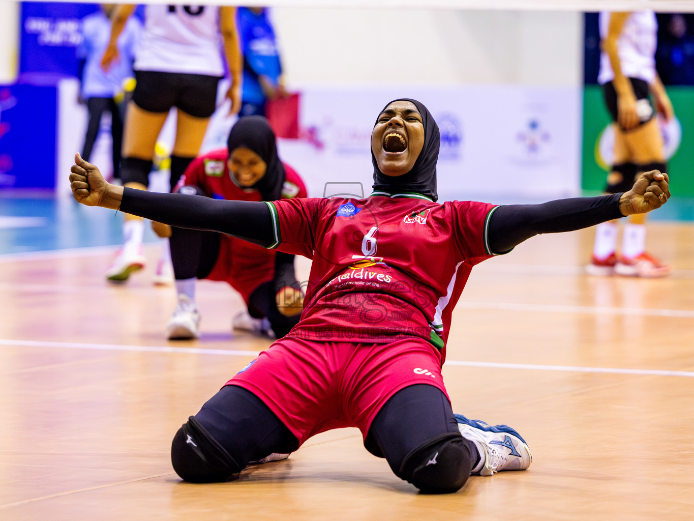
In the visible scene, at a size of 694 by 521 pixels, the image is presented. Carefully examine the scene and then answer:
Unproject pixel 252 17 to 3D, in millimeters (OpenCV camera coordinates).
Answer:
(-1179, -3026, 28284)

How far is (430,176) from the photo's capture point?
6.28 meters

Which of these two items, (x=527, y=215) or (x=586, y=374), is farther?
(x=586, y=374)

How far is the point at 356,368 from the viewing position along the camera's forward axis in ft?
18.6

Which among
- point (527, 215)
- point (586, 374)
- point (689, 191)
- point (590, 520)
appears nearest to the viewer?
point (590, 520)

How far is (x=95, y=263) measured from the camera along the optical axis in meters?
15.8

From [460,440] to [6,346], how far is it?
14.7 ft

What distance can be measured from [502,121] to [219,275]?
19.8 meters

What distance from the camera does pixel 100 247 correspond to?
18068 mm

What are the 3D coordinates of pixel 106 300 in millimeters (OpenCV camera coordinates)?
(-1303, 218, 12269)

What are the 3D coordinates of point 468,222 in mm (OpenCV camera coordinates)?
(317, -99, 5921)

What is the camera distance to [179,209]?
584 centimetres

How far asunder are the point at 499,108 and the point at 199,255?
1998cm

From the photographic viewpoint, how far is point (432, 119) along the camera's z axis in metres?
6.24

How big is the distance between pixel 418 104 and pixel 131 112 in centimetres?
697

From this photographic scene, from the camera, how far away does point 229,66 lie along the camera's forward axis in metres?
13.5

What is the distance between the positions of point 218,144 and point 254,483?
22508 mm

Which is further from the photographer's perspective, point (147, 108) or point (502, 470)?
point (147, 108)

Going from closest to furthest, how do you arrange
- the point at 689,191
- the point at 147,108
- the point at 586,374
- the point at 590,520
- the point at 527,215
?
the point at 590,520
the point at 527,215
the point at 586,374
the point at 147,108
the point at 689,191

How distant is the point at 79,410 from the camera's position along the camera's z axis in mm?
7030

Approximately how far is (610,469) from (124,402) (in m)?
2.13

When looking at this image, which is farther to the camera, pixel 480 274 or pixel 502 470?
pixel 480 274

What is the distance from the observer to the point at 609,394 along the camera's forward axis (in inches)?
301
